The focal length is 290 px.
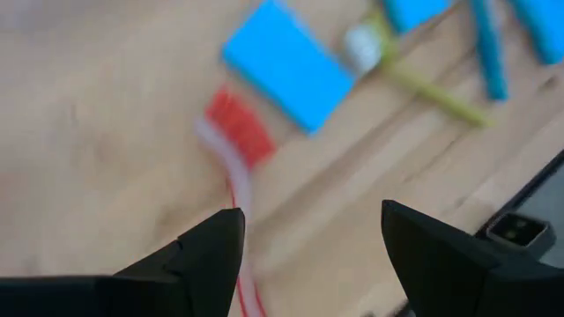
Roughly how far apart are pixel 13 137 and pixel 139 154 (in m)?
0.082

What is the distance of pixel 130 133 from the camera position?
8.69 inches

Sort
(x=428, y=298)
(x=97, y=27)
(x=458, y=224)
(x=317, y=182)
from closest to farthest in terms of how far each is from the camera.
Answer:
1. (x=428, y=298)
2. (x=97, y=27)
3. (x=317, y=182)
4. (x=458, y=224)

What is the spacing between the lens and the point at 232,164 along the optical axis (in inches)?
9.69

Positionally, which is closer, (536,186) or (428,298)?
(428,298)

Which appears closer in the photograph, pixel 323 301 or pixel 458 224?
pixel 323 301

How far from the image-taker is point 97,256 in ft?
0.732

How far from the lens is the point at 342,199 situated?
280 millimetres

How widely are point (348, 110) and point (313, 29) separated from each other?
0.261 feet

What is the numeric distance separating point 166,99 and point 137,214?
0.313 feet

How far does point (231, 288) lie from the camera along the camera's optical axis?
8.9 cm

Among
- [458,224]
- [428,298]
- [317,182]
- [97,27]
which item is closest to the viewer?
[428,298]

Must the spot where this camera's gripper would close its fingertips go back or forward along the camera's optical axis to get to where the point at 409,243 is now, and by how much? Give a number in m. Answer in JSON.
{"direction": "back", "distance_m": 0.024}

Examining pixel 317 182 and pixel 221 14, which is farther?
pixel 317 182

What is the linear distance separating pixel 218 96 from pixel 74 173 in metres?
0.123

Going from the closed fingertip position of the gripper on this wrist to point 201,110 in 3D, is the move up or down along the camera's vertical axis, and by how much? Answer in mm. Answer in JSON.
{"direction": "up", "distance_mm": 61}

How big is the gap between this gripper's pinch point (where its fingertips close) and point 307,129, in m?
0.148

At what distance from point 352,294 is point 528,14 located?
35.5cm

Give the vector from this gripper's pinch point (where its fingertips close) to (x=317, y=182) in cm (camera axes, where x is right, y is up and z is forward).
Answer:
(2.1, -0.1, 16.1)

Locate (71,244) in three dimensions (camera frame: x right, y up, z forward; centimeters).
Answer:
(-16.3, -6.3, 21.7)

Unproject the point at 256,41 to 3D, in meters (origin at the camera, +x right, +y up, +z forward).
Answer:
(-0.022, 0.095, 0.225)

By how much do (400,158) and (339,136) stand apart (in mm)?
74

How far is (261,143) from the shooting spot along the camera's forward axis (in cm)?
24.2

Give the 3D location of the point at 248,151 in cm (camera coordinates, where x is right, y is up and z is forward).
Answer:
(-3.0, 0.9, 24.0)

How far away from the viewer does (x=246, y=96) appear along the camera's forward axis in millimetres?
243

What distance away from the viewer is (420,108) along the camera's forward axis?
293mm

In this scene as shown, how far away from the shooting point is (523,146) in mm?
340
